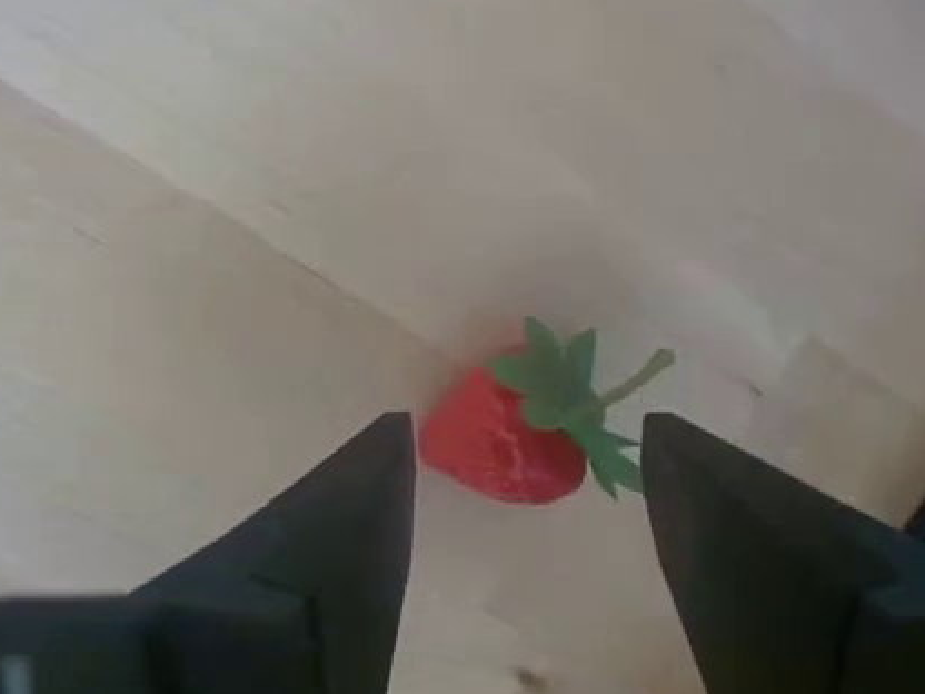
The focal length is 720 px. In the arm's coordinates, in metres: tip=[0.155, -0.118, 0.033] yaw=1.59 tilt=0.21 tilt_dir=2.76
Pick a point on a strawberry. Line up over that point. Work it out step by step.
Strawberry: pixel (516, 437)
Going straight down, the gripper lands at: (510, 410)
Gap right in the picture ≈ 0.002 m
Gap up in the picture ≈ -0.005 m
Picture right, in the arm's axes = (cos(yaw), sin(yaw)) = (cos(1.59), sin(1.59)) = (-0.019, 1.000)
Picture up, in the arm's axes = (-sin(yaw), cos(yaw)) = (-1.000, -0.019)
Move = gap right × picture right + gap up × picture up = 0.002 × (-0.019, 1.000) + (-0.005) × (-1.000, -0.019) = (0.005, 0.002) m
Target = tip + move = (0.155, -0.118) + (0.005, 0.002) = (0.160, -0.116) m
Distance to move = √(0.005² + 0.002²) = 0.005 m
Lined up to begin with (within 0.02 m)? 0.005 < 0.02, so yes
